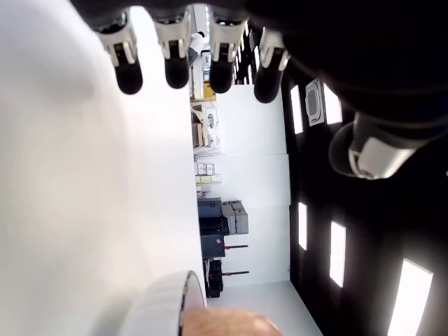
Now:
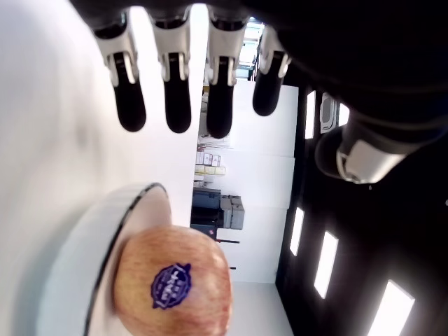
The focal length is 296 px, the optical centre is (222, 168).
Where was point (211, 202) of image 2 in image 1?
[213, 211]
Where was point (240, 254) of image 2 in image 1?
[251, 257]
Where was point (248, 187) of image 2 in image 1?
[247, 191]
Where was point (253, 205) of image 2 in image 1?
[254, 207]
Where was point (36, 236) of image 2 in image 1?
out of view
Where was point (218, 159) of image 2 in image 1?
[213, 167]
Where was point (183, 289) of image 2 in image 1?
out of view
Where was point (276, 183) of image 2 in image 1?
[274, 181]
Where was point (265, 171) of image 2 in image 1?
[261, 171]
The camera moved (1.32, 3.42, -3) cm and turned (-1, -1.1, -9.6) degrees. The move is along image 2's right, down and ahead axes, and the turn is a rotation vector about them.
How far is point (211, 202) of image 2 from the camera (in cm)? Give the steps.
Same point in image 1: (213, 211)
Lens distortion: small
Corrected for the turn = (213, 211) rotated by (1, 1.1, 9.6) degrees = (212, 204)
Shift in y = 204 − 202 = 2 px, too small to triangulate
Depth ≈ 438.8 cm
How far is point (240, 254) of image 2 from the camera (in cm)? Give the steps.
Same point in image 1: (251, 257)
Lens distortion: small
Corrected for the turn = (251, 257) rotated by (1, 1.1, 9.6) degrees = (242, 256)
Shift in x = 242 − 240 = 2 px, too small to triangulate
Depth ≈ 507.7 cm
